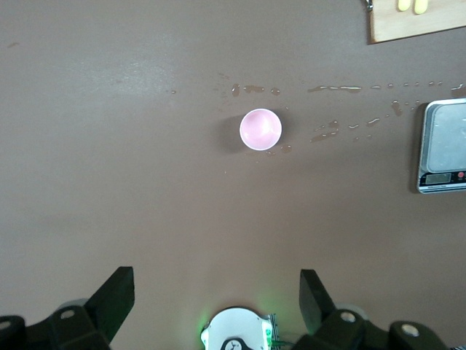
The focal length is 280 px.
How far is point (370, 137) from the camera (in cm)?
61.7
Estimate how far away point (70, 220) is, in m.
0.65
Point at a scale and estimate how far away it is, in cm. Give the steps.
Position in the image: (442, 160)
Edges: (441, 100), (441, 191)
Size in pixels = 191 − 100 = 91 px
Actual size ≈ 20.3 cm
Distance = focal length × actual size / size in pixels = 280 × 20.3 / 91 = 62.5 cm
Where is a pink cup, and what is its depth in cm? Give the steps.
Position in the image: (261, 125)
Edges: (246, 144), (275, 114)
Size in pixels = √((275 − 246)² + (144 − 114)²) = 42 px
Actual size ≈ 8.2 cm
Distance = focal length × actual size / size in pixels = 280 × 8.2 / 42 = 54.7 cm
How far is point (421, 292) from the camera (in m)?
0.74
